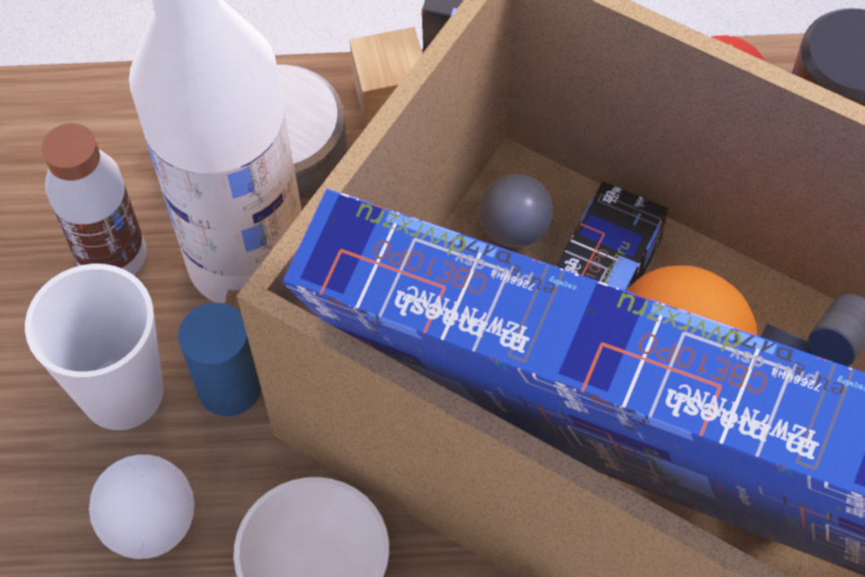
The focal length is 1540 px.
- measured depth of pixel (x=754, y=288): 93.5 centimetres
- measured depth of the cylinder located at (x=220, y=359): 84.3 centimetres
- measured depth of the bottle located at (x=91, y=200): 87.1 centimetres
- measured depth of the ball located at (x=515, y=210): 91.6 centimetres
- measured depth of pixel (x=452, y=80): 84.7 centimetres
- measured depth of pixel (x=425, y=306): 66.5 centimetres
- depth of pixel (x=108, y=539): 82.7 centimetres
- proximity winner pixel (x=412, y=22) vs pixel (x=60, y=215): pixel (x=60, y=215)
